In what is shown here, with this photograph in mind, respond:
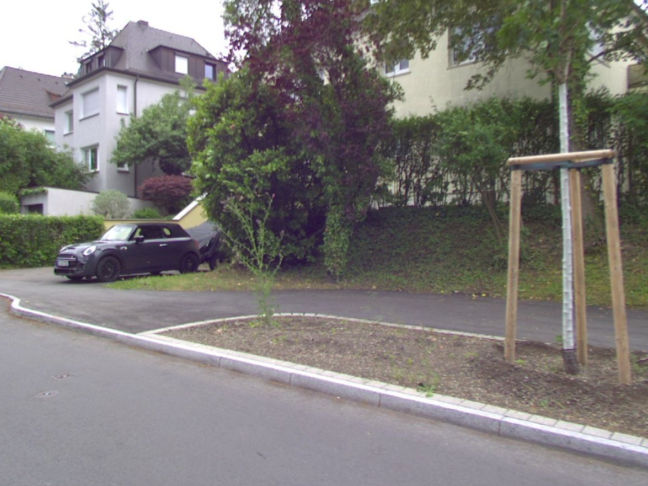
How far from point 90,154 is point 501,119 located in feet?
76.1

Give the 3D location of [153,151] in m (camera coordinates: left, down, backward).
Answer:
(7.94, -4.11, -24.67)

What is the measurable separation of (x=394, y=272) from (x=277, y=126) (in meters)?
4.36

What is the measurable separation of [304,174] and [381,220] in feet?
8.10

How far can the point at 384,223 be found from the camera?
13.4 metres

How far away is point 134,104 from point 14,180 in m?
7.34

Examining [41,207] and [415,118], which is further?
[41,207]

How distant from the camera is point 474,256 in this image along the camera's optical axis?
1098 cm

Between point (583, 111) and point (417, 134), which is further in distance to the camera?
point (417, 134)

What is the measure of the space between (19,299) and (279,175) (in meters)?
5.55

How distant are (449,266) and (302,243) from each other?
3274 mm

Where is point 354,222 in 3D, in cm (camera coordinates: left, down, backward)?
(-57, -40, -1092)

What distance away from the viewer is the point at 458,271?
35.1 ft

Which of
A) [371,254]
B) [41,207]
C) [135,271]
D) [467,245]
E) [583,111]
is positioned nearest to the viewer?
[583,111]

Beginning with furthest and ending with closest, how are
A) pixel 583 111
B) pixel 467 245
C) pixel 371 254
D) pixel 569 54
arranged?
pixel 371 254 > pixel 467 245 > pixel 583 111 > pixel 569 54

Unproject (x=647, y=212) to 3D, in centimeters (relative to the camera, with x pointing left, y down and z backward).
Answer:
(-582, -57, -1086)

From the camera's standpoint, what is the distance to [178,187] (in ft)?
77.4

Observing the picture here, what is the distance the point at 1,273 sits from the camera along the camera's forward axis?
1521 centimetres

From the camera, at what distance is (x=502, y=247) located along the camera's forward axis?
1040cm

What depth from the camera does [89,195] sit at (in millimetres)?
22495

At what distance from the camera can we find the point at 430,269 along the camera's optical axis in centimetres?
1097

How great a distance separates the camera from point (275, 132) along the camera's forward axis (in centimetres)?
1306

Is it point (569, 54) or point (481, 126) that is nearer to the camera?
point (569, 54)
